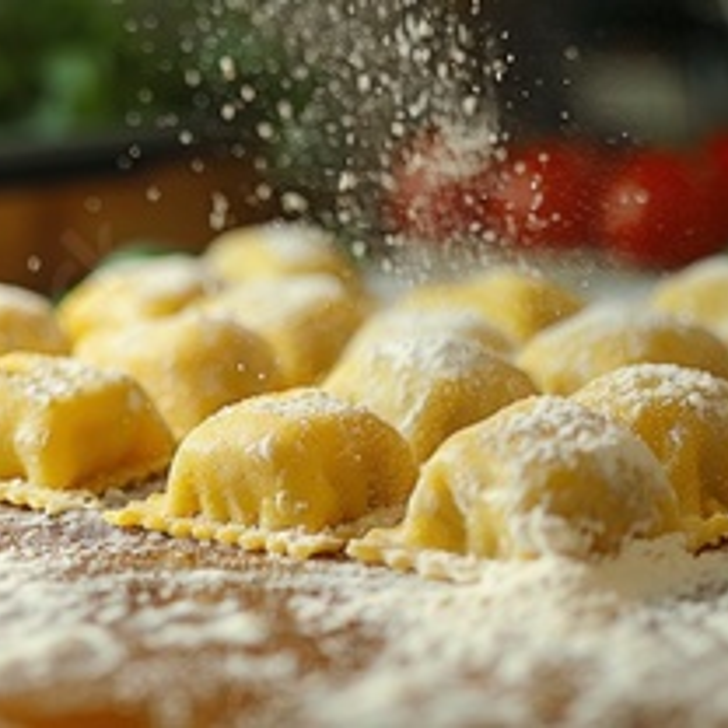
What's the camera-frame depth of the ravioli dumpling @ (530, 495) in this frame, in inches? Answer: 24.0 in
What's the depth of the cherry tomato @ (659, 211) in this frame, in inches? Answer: 34.4 in
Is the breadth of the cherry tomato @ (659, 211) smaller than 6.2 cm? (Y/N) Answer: Y
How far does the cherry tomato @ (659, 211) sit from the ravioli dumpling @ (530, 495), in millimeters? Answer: 274 mm
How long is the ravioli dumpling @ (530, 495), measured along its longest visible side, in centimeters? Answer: 5.8 cm
